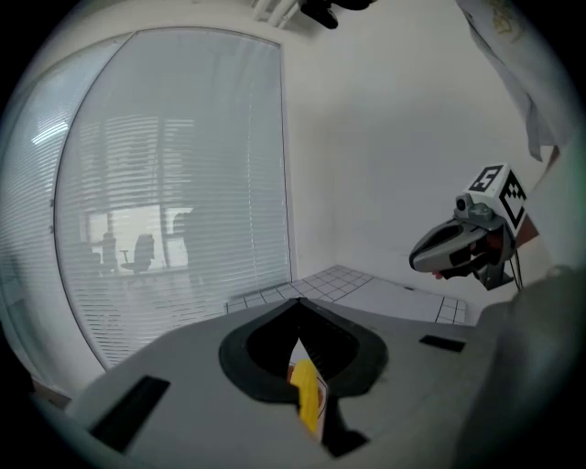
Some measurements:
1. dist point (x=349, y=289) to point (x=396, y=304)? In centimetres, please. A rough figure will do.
18
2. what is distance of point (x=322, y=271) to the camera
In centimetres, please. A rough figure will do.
69
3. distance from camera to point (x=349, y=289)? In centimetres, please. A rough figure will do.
50
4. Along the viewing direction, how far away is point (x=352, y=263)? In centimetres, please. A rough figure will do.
67
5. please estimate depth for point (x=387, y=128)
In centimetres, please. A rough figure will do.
42
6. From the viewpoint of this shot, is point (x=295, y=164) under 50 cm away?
no
